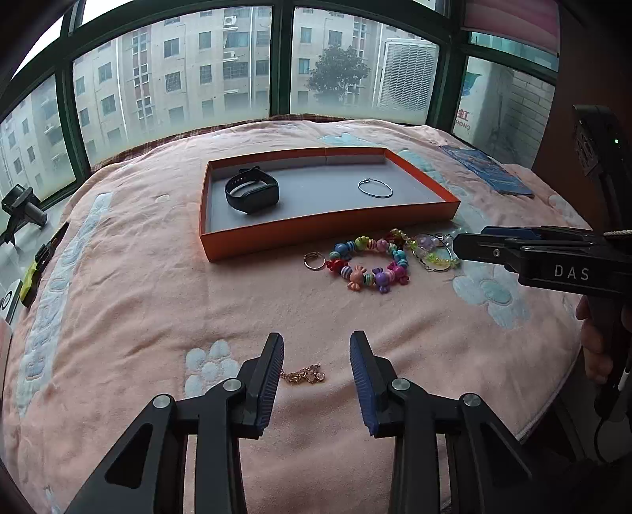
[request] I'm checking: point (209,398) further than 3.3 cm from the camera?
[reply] yep
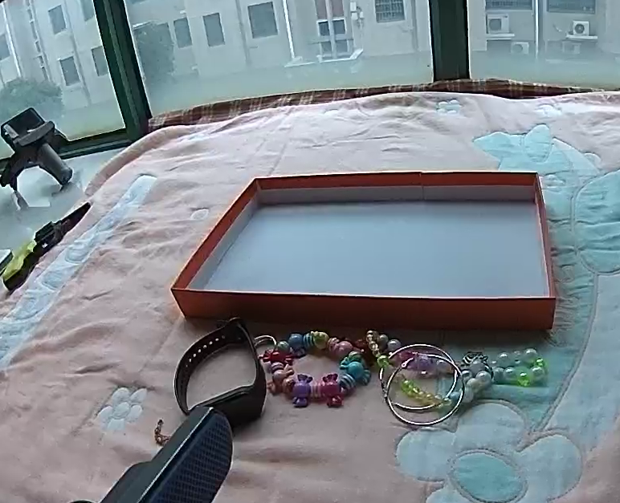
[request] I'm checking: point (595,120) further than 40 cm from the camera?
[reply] yep
